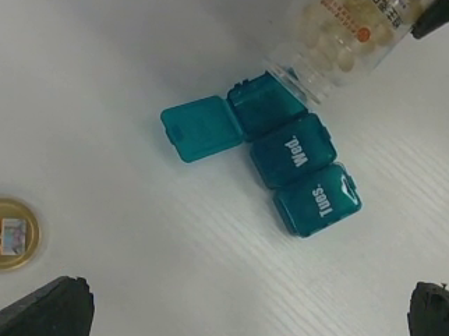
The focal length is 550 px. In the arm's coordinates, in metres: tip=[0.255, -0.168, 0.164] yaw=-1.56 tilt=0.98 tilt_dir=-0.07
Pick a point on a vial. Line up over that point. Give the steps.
Vial: pixel (345, 25)
Spot straight below the gripper: (218, 285)
Error right in the image: about 0.051 m
Error up in the image: about 0.113 m
Image right, in the arm's axes = (cos(yaw), sin(yaw)) = (cos(-1.56), sin(-1.56)) = (0.011, -1.000)
Image up, in the arm's axes = (-sin(yaw), cos(yaw)) = (1.000, 0.011)
Move = error right * image right + error up * image up = 0.051 * (0.011, -1.000) + 0.113 * (1.000, 0.011) = (0.114, -0.050) m
Goal = tip + move = (0.255, -0.168) + (0.114, -0.050) = (0.369, -0.218) m
Distance to move = sqrt(0.114^2 + (-0.050)^2) = 0.124 m
Lined up before the move (within 0.02 m)? 0.124 >= 0.02, so no
